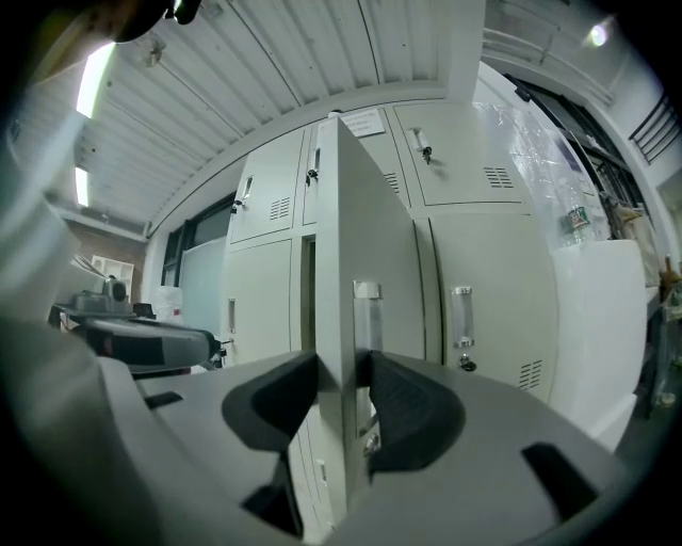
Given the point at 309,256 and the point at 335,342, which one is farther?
the point at 309,256

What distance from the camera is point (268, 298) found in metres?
0.39

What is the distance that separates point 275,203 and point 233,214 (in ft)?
0.67

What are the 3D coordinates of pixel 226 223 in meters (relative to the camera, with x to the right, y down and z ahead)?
(-1.577, -0.682, 1.842)

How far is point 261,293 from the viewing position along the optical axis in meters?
0.40

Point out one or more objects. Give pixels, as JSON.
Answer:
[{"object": "door", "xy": [357, 214]}, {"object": "handle", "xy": [364, 310]}]

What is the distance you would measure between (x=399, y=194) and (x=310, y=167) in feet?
0.90

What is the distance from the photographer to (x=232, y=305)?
43.0 centimetres

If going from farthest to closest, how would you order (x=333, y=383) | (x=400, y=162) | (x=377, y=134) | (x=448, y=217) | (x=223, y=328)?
(x=223, y=328)
(x=377, y=134)
(x=400, y=162)
(x=448, y=217)
(x=333, y=383)

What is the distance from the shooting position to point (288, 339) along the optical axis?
35.5 centimetres

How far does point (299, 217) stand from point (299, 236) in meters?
0.06

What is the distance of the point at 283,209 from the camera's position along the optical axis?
16.64 inches

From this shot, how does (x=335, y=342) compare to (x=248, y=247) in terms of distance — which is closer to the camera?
(x=335, y=342)

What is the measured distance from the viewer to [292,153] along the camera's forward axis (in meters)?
0.46

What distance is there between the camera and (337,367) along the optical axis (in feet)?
0.28

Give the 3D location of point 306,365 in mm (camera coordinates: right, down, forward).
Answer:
(-21, 51, 82)

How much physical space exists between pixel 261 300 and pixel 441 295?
420 mm

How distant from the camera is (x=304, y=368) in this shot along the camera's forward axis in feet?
0.26
